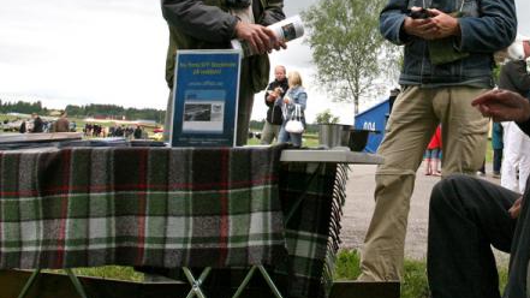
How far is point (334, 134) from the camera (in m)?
3.012
